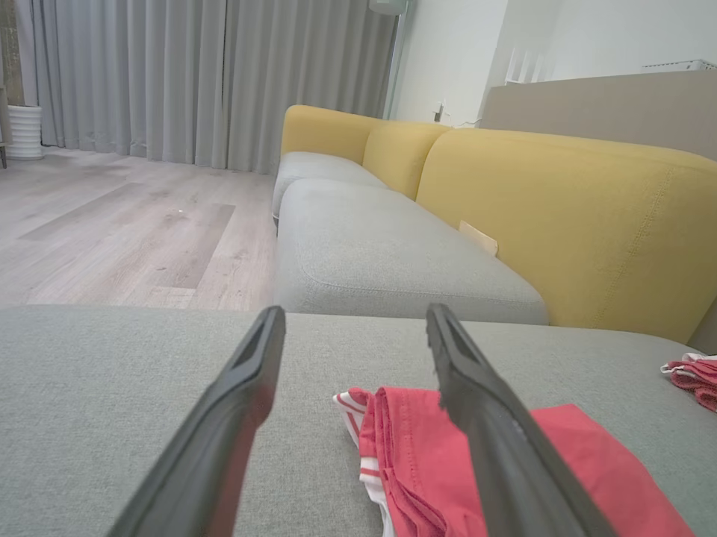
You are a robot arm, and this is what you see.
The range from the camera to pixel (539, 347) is 47.3 cm.
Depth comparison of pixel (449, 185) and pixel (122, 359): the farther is pixel (449, 185).
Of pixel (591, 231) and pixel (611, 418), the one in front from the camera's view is pixel (611, 418).
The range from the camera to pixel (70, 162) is 268.2 cm.
